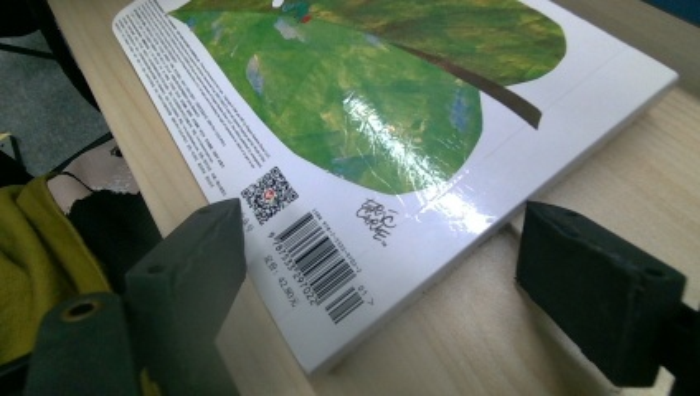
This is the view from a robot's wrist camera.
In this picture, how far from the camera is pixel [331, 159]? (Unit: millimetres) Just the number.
104
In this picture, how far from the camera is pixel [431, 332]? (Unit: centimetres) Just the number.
10.2
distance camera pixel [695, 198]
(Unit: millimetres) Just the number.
100
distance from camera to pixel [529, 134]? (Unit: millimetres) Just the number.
97
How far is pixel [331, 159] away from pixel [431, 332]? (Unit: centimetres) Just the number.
5.7
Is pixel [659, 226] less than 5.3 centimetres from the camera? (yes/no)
No.
